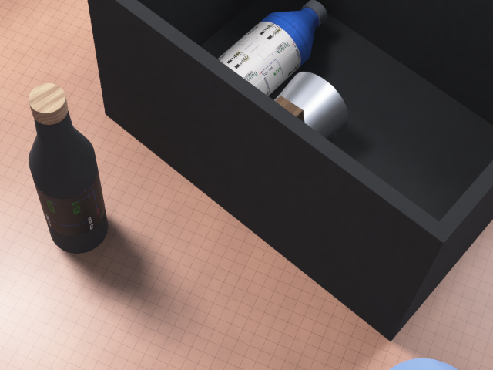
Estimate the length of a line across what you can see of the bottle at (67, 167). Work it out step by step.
Actual size ≈ 5.8 cm
Edges: (32, 176), (96, 160)
Apparent size = √((96 - 32)² + (176 - 160)²) = 66 px
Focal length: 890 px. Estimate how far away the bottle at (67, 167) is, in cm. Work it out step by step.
Distance = focal length × actual size / apparent size = 890 × 5.8 / 66 = 78.2 cm
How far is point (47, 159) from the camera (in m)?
0.779
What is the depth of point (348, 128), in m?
1.007
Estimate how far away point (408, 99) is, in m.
1.032
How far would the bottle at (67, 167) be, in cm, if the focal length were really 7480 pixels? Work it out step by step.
Distance = focal length × actual size / apparent size = 7480 × 5.8 / 66 = 657.3 cm
